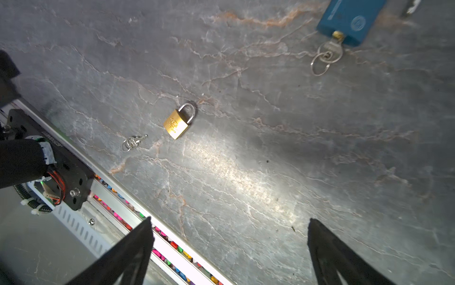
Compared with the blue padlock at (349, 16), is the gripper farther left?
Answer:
Yes
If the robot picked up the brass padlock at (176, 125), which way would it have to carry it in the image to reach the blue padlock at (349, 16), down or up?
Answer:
up
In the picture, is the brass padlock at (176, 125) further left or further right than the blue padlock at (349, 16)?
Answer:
left
